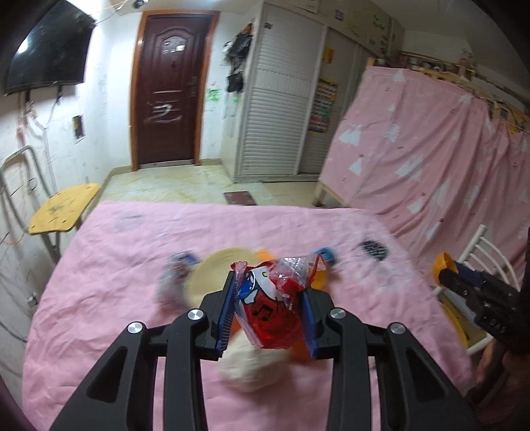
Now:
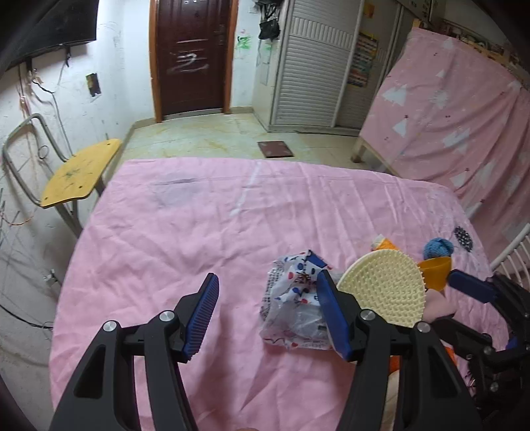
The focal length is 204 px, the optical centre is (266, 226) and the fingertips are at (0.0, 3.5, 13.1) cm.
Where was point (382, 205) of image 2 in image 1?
[276, 228]
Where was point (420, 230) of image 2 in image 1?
[311, 245]
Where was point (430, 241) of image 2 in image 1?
[314, 250]
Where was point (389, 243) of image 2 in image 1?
[264, 251]
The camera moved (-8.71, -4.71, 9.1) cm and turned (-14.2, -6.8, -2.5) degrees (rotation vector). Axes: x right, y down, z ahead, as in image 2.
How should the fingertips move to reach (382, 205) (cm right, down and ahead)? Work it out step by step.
Same point in image 1: (276, 228)
Lens distortion: too large to triangulate
Depth by eye ≈ 21.6 cm
Right of the camera ≈ 14.0 cm
Down from the camera ≈ -2.5 cm
Offset = (right, down, depth) - fingertips = (14.0, -2.5, 21.6) - (0.0, 3.5, 13.1) = (14.0, -6.0, 8.5) cm
Is that point where the fingertips would close? no
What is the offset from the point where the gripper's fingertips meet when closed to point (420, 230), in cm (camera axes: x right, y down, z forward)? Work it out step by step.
Same point in image 1: (311, 245)
Lens distortion: too large to triangulate
Depth by eye ≈ 20.1 cm
Right of the camera ≈ 19.3 cm
Down from the camera ≈ 0.5 cm
Offset = (right, down, depth) - fingertips = (19.3, 0.5, 20.1) - (0.0, 3.5, 13.1) = (19.3, -3.0, 7.0) cm
Is that point where the fingertips would close? no
